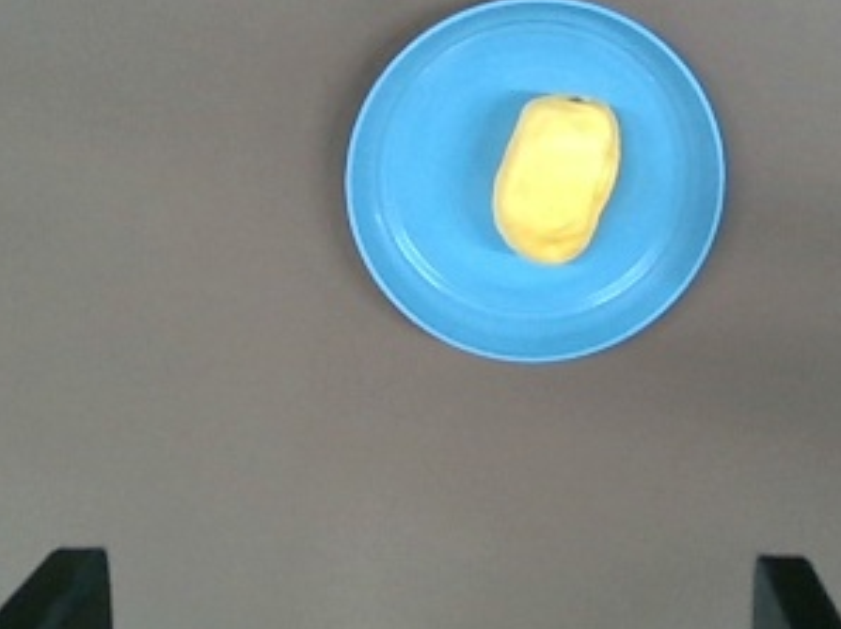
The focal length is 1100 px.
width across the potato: 5.7cm
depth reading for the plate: 58.6cm
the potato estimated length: 8.7cm
